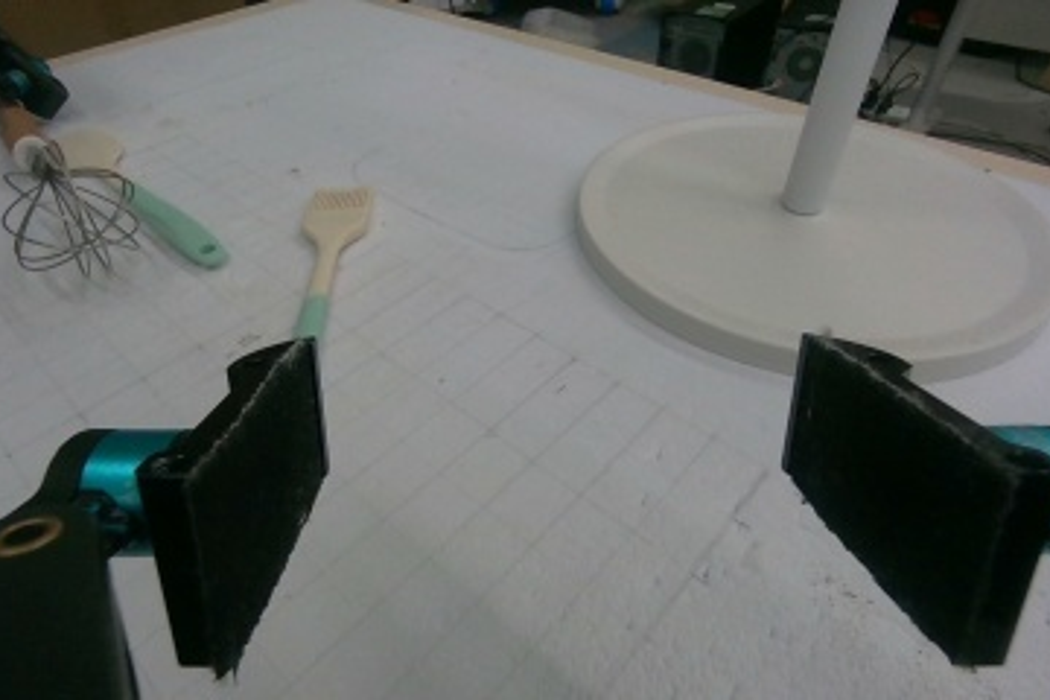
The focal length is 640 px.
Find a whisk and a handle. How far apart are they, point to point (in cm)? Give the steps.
Whisk: pixel (65, 223), depth ≈ 32.9 cm
Handle: pixel (170, 223), depth ≈ 32.3 cm
Offset across the image ≈ 5.9 cm
Depth offset = 32.9 − 32.3 = 0.6 cm
Distance = √(offset across the image² + depth offset²) = √(5.9² + 0.6²) = 5.9 cm
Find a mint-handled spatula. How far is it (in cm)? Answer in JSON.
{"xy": [91, 150], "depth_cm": 38.7}
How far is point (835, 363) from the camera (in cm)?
8.9
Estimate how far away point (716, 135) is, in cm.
35.4
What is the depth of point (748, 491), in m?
0.198
